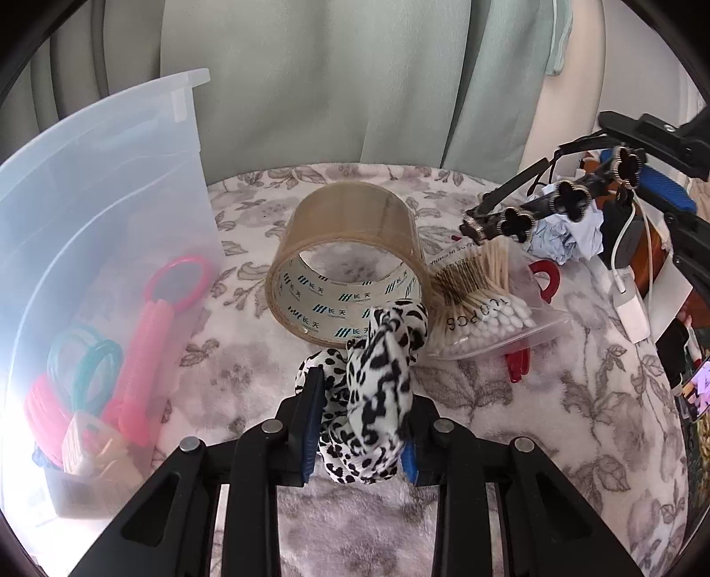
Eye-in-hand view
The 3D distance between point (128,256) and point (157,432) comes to 0.106 m.
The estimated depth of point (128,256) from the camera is 0.101 m.
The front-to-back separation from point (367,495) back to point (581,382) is 0.029 m.
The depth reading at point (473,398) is 0.141 m.
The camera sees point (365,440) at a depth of 0.086 m.
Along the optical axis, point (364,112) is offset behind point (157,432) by 0.141 m.
